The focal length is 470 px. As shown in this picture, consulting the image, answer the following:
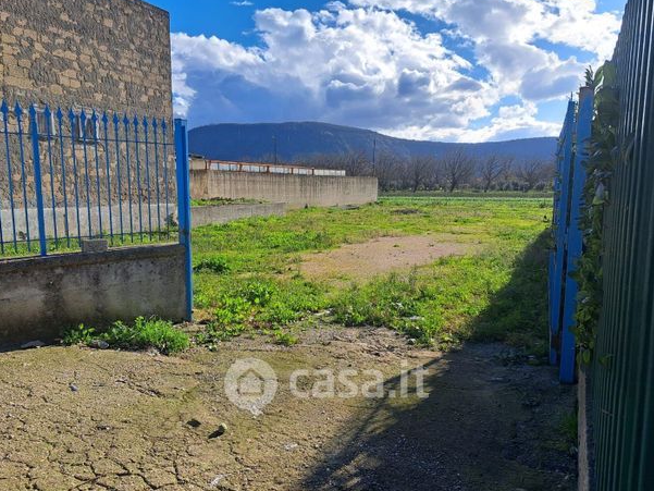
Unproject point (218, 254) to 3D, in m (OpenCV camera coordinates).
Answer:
(-2.47, 0.20, 10.61)

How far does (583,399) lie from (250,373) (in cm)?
252

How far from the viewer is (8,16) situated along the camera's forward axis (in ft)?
30.5

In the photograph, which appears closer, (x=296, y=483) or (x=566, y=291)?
(x=296, y=483)

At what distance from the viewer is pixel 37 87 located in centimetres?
990

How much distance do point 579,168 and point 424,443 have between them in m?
2.29

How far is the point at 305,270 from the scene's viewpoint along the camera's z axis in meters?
8.94

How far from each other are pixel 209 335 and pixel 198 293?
5.95 feet

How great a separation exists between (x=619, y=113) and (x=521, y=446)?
207cm

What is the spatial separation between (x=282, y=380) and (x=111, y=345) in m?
1.82

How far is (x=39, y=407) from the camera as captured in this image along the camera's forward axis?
126 inches

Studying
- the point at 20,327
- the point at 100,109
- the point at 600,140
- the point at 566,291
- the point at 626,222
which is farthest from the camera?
the point at 100,109

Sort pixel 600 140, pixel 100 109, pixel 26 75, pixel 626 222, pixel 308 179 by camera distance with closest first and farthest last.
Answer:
pixel 626 222 < pixel 600 140 < pixel 26 75 < pixel 100 109 < pixel 308 179

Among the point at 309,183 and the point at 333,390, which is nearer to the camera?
the point at 333,390

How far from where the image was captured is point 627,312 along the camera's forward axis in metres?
1.47

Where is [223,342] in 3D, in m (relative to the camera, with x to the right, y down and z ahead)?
(-1.07, 1.00, 4.84)

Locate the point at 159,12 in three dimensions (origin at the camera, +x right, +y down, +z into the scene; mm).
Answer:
(-4565, -6344, 12806)

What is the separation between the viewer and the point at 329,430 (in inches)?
124

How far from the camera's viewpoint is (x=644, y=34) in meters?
1.56

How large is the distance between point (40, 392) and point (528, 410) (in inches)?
141

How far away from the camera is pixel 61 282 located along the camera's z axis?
4.57m

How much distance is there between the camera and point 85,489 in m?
2.42

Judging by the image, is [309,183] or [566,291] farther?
[309,183]
